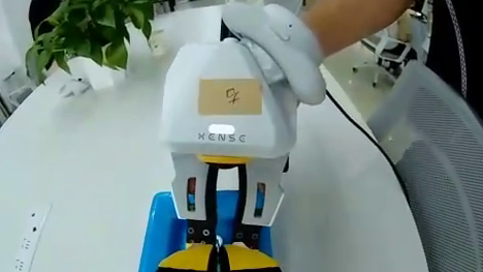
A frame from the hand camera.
> How long is the tan sticker located at x=230, y=97 in actual size? Roughly is fine.
Approximately 1 inch.
> What's the depth of the tan sticker located at x=230, y=97 in this frame? Roughly is fine.
Around 3 inches.
